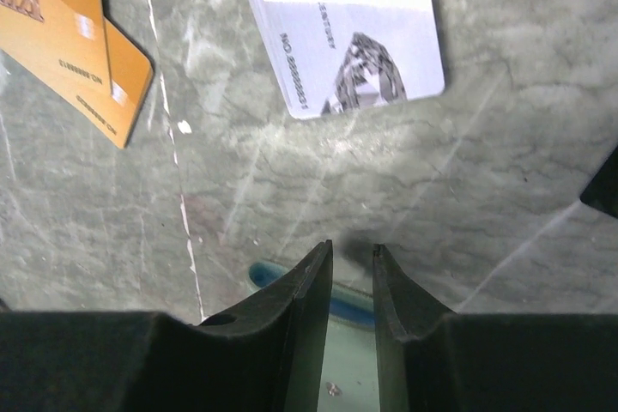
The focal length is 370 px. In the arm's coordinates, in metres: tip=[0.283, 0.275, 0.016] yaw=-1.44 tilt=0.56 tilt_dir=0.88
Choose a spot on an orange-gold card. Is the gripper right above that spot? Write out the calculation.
Orange-gold card: at (49, 30)
Going straight down, the gripper lands at: (358, 242)
Gap right in the picture ≈ -0.144 m
Gap up in the picture ≈ 0.079 m
Picture right, in the arm's axes = (cos(yaw), sin(yaw)) = (cos(-1.44), sin(-1.44)) = (0.130, -0.991)
Picture up, in the arm's axes = (-sin(yaw), cos(yaw)) = (0.991, 0.130)
Move = gap right × picture right + gap up × picture up = -0.144 × (0.130, -0.991) + 0.079 × (0.991, 0.130) = (0.060, 0.153) m
Goal = tip + move = (0.283, 0.275) + (0.060, 0.153) = (0.343, 0.428) m
Length of the move = √(0.060² + 0.153²) = 0.164 m
Lined up (within 0.02 m)? 0.164 ≥ 0.02, so no
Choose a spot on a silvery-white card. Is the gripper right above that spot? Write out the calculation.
Silvery-white card: at (354, 59)
Going straight down, the gripper lands at: (358, 242)
Gap right in the picture ≈ 0.002 m
Gap up in the picture ≈ 0.072 m
Picture right, in the arm's axes = (cos(yaw), sin(yaw)) = (cos(-1.44), sin(-1.44)) = (0.130, -0.991)
Picture up, in the arm's axes = (-sin(yaw), cos(yaw)) = (0.991, 0.130)
Move = gap right × picture right + gap up × picture up = 0.002 × (0.130, -0.991) + 0.072 × (0.991, 0.130) = (0.072, 0.007) m
Goal = tip + move = (0.283, 0.275) + (0.072, 0.007) = (0.355, 0.282) m
Length of the move = √(0.072² + 0.007²) = 0.072 m
Lined up (within 0.02 m)? 0.072 ≥ 0.02, so no
